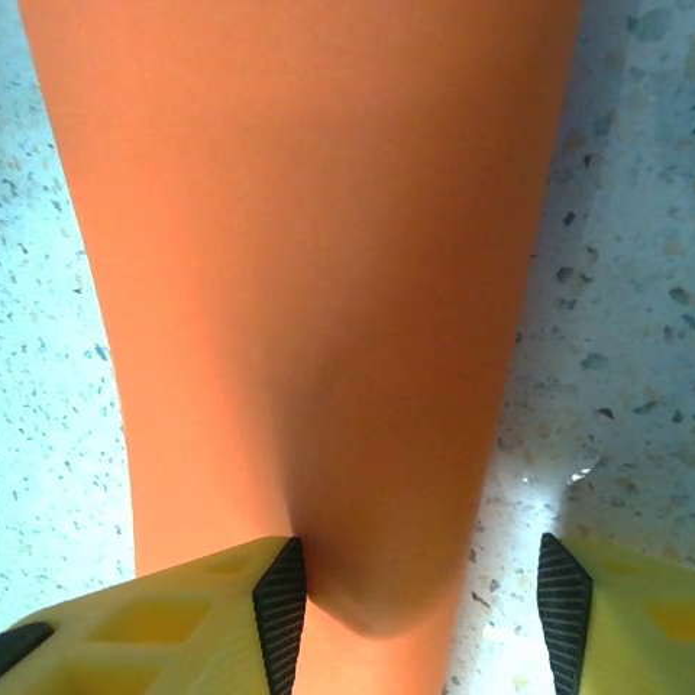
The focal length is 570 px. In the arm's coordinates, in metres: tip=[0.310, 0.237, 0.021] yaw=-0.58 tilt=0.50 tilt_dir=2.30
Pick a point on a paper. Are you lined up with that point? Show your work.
Paper: at (312, 290)
Spot straight below the gripper: (422, 563)
Gap right in the picture ≈ -0.013 m
Gap up in the picture ≈ 0.046 m
Picture right, in the arm's axes = (cos(yaw), sin(yaw)) = (cos(-0.58), sin(-0.58)) = (0.836, -0.548)
Picture up, in the arm's axes = (-sin(yaw), cos(yaw)) = (0.548, 0.836)
Move = gap right · picture right + gap up · picture up = -0.013 · (0.836, -0.548) + 0.046 · (0.548, 0.836) = (0.014, 0.046) m
Target = tip + move = (0.310, 0.237) + (0.014, 0.046) = (0.324, 0.283) m
Distance to move = √(0.014² + 0.046²) = 0.048 m
Lined up (within 0.02 m)? 0.048 ≥ 0.02, so no
